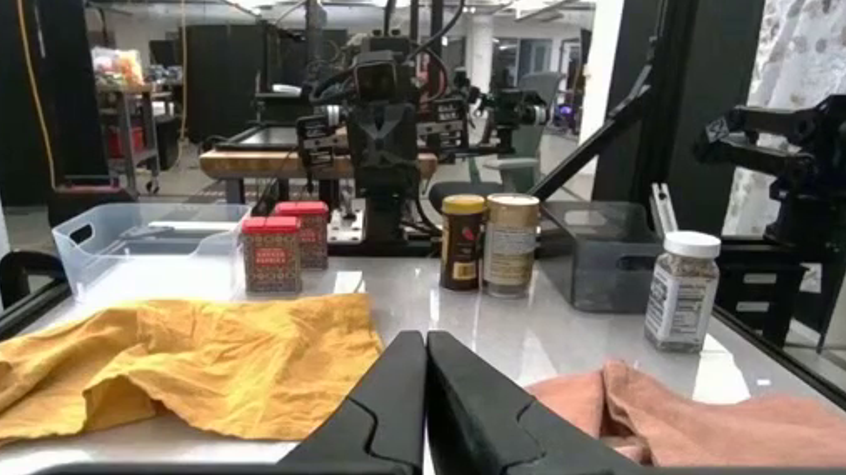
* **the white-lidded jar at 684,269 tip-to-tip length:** 111 millimeters
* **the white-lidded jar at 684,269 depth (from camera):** 477 millimeters
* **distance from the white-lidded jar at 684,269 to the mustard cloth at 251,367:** 389 millimeters
